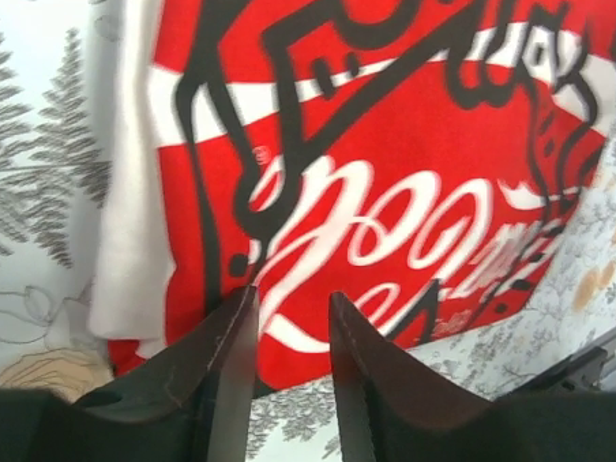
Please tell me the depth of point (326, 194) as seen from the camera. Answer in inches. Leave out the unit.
6.9
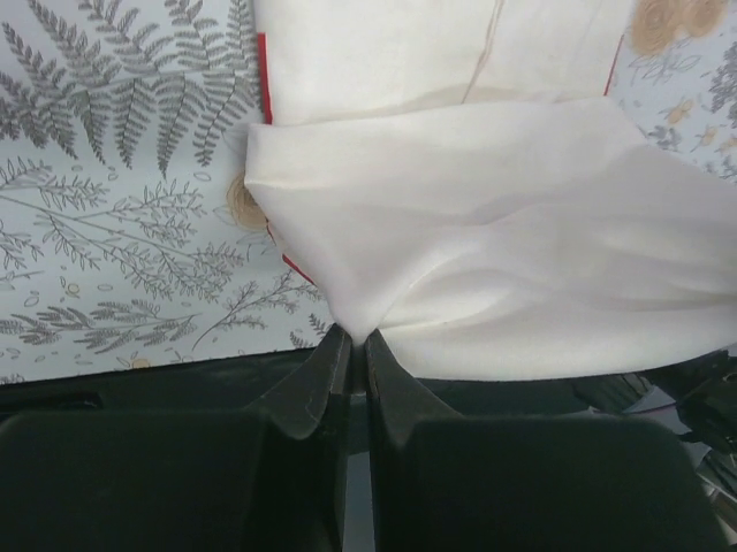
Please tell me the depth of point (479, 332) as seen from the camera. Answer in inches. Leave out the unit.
6.2
